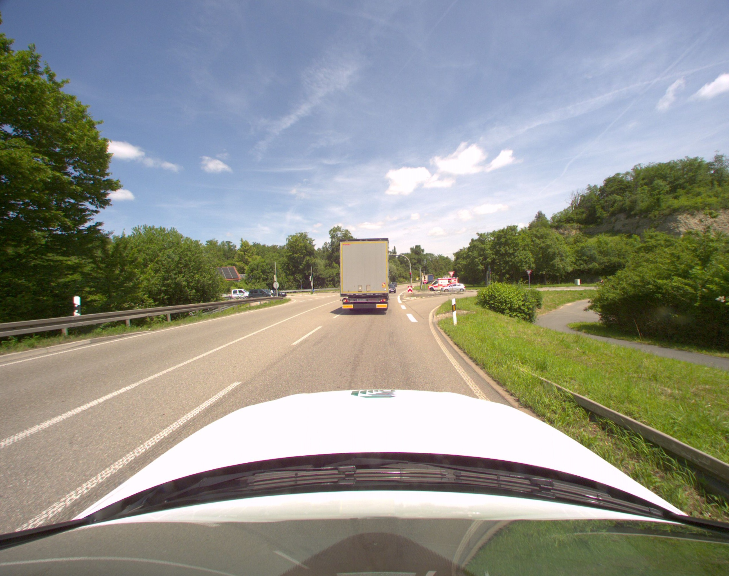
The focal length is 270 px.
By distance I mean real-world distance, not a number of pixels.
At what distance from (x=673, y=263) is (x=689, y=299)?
212 cm

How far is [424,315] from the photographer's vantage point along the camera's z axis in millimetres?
13907

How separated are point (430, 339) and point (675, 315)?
11020 mm

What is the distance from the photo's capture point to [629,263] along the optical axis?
1596 cm

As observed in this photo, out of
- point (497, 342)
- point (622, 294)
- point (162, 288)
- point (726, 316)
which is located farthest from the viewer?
point (162, 288)

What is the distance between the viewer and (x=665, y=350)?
1007 cm

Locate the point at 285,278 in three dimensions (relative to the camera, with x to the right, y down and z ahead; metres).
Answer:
(-20.57, -1.91, 66.37)

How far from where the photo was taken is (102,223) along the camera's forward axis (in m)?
12.6

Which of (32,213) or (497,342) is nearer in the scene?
(497,342)

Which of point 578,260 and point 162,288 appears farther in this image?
point 578,260

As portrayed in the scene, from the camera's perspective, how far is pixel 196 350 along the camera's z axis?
678cm

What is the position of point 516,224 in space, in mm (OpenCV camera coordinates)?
(31210, -12916, 58039)

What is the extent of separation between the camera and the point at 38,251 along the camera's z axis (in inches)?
381

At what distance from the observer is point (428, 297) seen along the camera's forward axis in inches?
1237

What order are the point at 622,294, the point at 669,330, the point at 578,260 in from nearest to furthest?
the point at 669,330 → the point at 622,294 → the point at 578,260

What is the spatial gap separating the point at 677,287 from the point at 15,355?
21501 millimetres

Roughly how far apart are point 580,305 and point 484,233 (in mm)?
33435

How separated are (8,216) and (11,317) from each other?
3.04 meters

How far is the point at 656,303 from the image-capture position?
508 inches

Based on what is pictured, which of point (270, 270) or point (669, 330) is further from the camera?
point (270, 270)

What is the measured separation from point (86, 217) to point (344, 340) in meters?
11.5

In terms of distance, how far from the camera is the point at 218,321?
1270 centimetres

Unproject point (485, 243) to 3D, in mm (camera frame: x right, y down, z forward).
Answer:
(25639, -9267, 60371)
